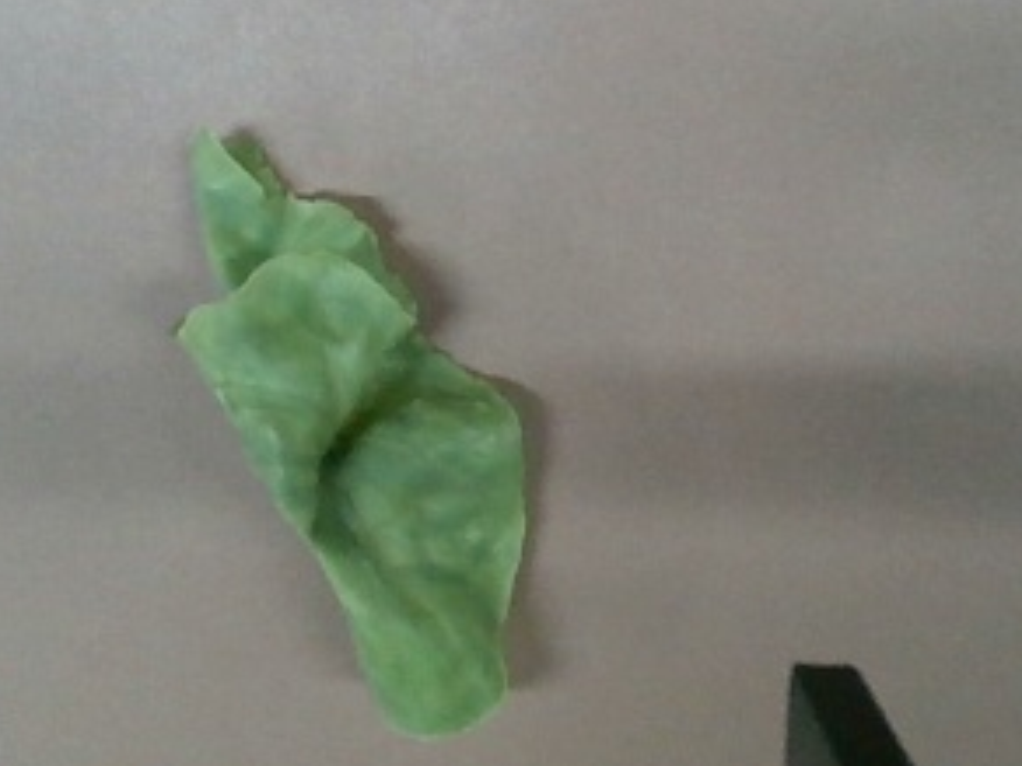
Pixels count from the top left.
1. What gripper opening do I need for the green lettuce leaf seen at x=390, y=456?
2.1 inches
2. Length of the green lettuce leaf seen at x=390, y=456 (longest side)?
5.5 inches
